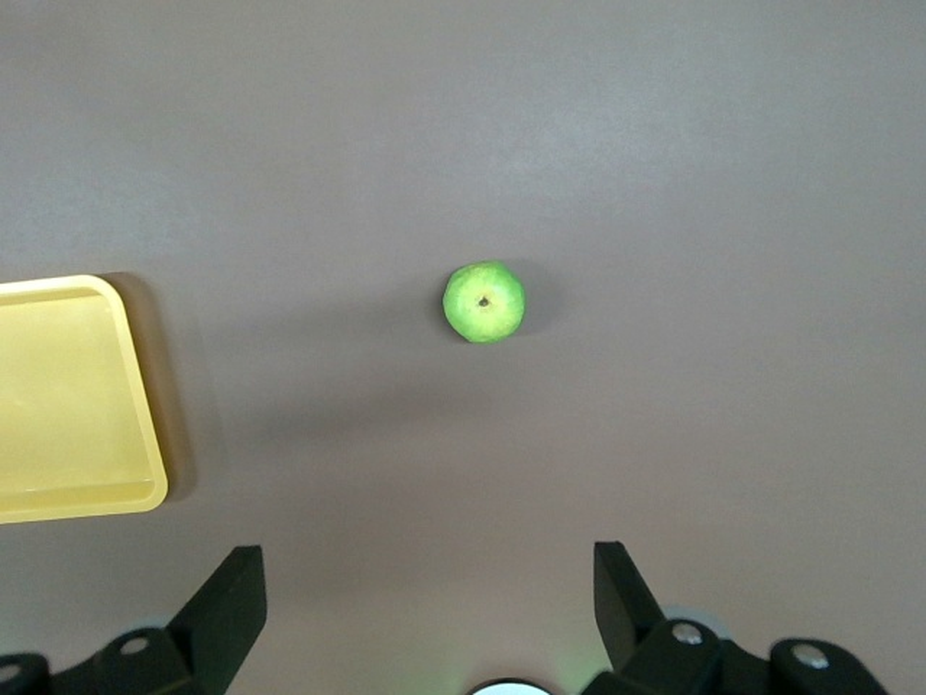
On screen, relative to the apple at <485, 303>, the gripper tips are lower.
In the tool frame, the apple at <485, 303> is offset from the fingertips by 3.1cm right, 6.1cm up and 35.1cm forward.
